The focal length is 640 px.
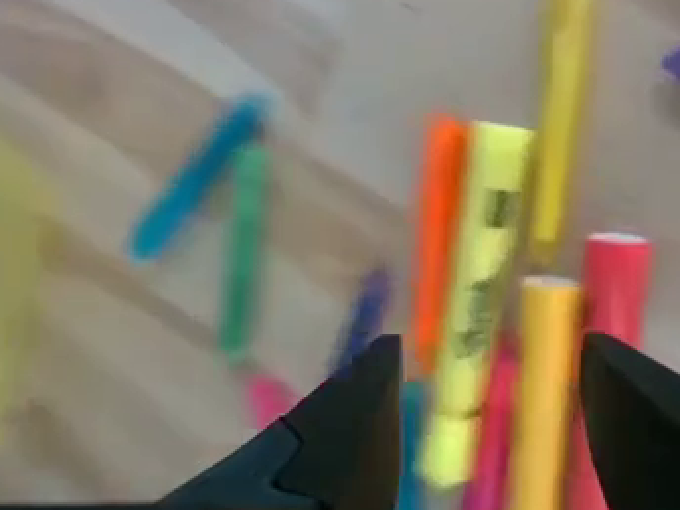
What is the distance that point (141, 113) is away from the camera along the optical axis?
0.270 metres

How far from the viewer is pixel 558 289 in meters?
0.187

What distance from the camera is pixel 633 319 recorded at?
18.2 cm

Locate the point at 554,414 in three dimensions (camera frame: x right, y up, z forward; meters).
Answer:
(0.066, -0.049, 0.191)

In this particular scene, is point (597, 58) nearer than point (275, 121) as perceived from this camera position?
Yes

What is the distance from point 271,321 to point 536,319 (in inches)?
4.21

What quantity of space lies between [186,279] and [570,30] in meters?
0.175

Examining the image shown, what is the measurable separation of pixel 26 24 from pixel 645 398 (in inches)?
11.70

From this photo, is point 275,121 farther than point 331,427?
Yes

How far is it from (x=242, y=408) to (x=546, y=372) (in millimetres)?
132

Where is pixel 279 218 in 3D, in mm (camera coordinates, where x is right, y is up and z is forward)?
(-21, 13, 245)

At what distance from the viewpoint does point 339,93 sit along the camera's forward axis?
0.224 meters

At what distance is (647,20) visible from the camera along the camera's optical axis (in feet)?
0.559

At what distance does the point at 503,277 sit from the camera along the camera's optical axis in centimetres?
19.9

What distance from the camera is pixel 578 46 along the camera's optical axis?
178 mm

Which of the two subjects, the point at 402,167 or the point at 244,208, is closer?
the point at 402,167

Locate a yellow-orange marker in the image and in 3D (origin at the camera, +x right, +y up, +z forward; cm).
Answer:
(540, 425), at (6.2, -5.3, 19.3)

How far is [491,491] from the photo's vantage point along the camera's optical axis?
0.695ft
